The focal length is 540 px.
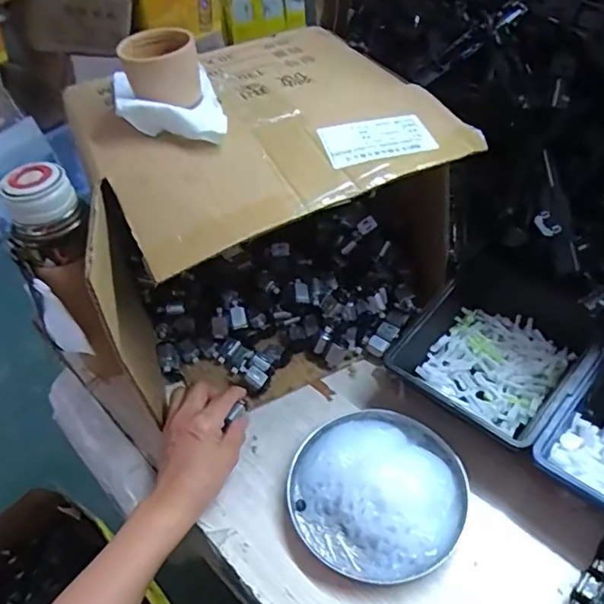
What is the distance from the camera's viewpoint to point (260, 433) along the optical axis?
1.670 feet

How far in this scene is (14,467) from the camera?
1.285 metres

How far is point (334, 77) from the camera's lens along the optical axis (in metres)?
0.505

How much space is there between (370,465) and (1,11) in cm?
178.2

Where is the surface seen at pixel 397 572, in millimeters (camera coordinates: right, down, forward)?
(73, 207, 412)

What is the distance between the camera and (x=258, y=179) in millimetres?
410

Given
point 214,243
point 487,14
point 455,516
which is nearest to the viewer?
point 214,243

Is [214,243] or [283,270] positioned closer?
[214,243]

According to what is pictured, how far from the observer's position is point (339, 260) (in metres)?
0.611

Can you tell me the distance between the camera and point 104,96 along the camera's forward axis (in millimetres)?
517

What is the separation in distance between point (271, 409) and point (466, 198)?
28.2 centimetres

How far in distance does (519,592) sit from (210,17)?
2073 millimetres

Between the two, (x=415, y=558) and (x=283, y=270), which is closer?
(x=415, y=558)

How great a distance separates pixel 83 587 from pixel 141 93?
390mm

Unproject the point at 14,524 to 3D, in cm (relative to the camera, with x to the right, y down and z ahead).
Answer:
(-41.4, 32.0, 77.2)

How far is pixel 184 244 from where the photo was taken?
38.8cm

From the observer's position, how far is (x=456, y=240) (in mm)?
530

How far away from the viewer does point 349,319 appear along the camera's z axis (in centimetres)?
56.2

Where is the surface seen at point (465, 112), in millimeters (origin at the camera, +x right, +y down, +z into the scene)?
(153, -178, 505)

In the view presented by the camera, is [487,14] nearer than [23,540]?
Yes

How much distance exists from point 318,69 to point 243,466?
0.383 meters

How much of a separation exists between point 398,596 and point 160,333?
337 mm

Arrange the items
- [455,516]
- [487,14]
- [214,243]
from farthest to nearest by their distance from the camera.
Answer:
[487,14]
[455,516]
[214,243]
